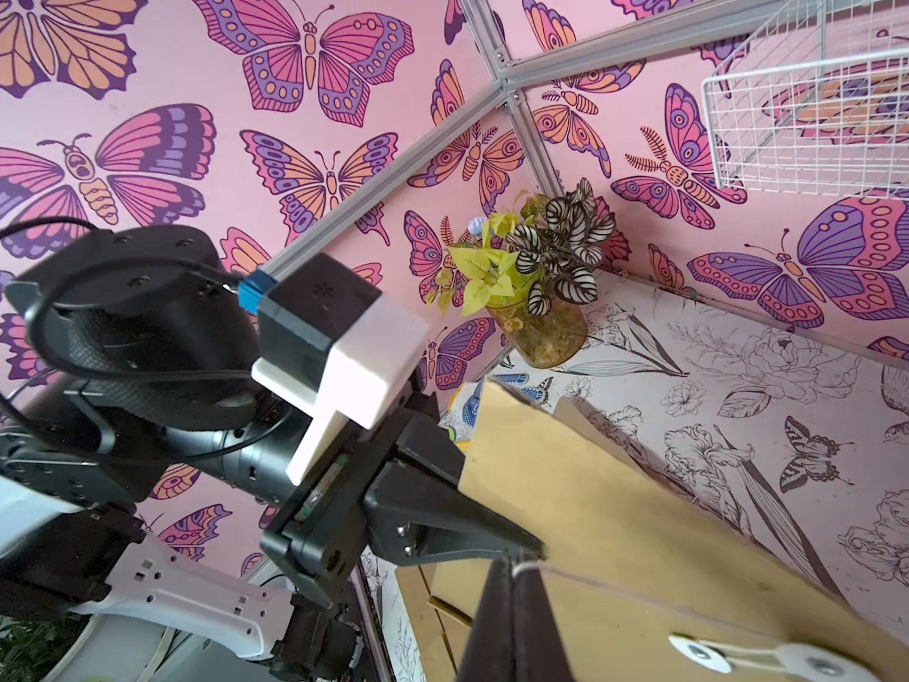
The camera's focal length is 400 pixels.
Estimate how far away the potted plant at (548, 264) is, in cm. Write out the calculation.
True size ≈ 21.1 cm
Edges: (486, 218), (595, 300)
Size in pixels = √((595 − 486)² + (300 − 218)²) = 136 px
Depth = focal length × true size / size in pixels = 400 × 21.1 / 136 = 62.1 cm
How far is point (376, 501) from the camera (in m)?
0.164
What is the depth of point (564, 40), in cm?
58.9
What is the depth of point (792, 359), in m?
0.555
